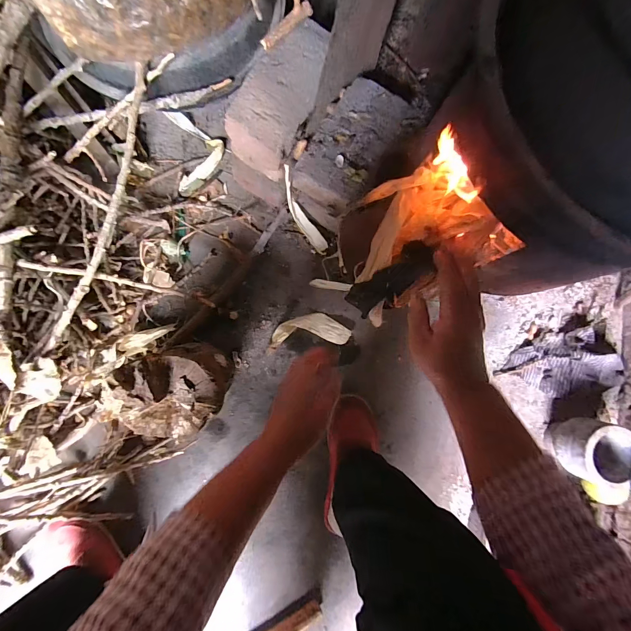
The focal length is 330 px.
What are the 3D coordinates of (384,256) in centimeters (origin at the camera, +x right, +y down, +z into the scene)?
(9.4, -8.1, 46.6)

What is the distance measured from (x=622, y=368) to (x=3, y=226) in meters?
1.106

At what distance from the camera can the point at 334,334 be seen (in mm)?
656

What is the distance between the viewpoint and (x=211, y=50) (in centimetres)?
47.7

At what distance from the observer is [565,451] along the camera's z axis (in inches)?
24.77

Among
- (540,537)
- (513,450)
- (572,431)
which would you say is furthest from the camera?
(572,431)

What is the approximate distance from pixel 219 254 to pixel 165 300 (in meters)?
0.138

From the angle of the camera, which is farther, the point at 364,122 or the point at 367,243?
the point at 364,122

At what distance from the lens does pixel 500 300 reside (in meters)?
0.723

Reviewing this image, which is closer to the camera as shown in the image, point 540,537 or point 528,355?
point 540,537

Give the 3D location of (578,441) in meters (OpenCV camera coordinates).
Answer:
(0.448, 0.215, 0.594)

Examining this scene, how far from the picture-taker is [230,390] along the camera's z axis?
2.057 feet

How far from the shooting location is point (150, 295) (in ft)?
2.014

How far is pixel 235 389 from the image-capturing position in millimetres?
627

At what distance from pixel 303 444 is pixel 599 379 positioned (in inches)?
26.16

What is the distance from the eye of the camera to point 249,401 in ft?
2.051

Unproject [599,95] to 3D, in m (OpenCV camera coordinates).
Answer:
(0.189, -0.147, 0.231)

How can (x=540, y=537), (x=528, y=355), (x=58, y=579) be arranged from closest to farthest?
(x=540, y=537) < (x=58, y=579) < (x=528, y=355)

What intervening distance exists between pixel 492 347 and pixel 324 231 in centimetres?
41.9

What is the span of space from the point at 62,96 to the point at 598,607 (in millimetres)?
896

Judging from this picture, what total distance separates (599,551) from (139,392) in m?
0.446

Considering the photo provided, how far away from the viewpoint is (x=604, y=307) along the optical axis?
728 mm

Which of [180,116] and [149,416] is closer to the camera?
[149,416]
